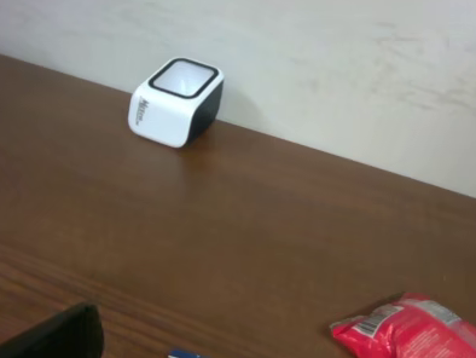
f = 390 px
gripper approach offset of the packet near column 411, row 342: 0.134m
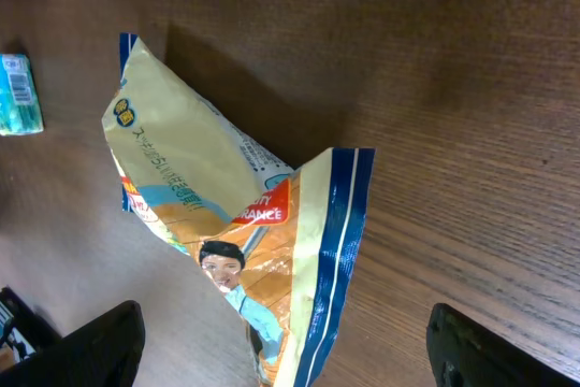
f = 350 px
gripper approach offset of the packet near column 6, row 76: 0.284m
